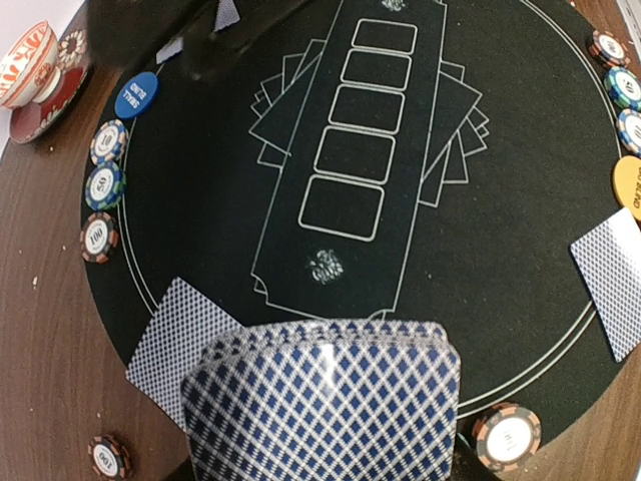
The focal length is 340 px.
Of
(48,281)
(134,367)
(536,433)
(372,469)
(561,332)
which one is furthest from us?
(48,281)

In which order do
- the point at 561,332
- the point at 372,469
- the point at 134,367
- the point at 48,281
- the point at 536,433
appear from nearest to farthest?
the point at 372,469
the point at 536,433
the point at 561,332
the point at 134,367
the point at 48,281

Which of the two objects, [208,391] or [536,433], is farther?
[536,433]

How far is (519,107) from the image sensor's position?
0.631 ft

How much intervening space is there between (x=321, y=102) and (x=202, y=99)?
9.5 cm

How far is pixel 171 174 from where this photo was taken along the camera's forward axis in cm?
22.2

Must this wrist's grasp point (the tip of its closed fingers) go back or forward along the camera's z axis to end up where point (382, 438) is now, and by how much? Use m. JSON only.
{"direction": "back", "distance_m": 0.033}

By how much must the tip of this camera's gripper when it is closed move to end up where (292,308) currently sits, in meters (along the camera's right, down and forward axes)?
(-0.022, -0.020, 0.099)

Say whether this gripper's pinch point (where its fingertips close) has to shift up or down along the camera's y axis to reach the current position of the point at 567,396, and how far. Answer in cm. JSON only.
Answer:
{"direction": "down", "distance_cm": 3.6}

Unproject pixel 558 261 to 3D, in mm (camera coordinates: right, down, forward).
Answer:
(139, 6, 173)

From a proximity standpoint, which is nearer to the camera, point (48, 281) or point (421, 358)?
point (421, 358)

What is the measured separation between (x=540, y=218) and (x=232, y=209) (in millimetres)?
193

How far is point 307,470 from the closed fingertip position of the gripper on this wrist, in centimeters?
3.4

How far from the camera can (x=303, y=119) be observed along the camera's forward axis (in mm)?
213

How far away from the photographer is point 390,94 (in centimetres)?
20.7

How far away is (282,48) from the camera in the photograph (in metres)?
0.23

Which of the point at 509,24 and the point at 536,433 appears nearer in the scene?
the point at 536,433

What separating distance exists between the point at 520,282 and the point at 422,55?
0.554ft

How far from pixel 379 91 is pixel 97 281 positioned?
24.9 cm

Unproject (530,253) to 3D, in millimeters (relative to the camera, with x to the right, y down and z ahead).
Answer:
(119, 1, 177)

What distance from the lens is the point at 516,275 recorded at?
17.6cm

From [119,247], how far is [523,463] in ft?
0.99

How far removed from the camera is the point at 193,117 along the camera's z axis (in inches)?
8.97

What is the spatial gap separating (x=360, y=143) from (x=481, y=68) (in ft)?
0.36

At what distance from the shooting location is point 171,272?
208 mm

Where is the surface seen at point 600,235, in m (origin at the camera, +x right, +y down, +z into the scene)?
(0.175, -0.009, 0.169)

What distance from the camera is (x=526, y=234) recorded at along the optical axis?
0.18 m
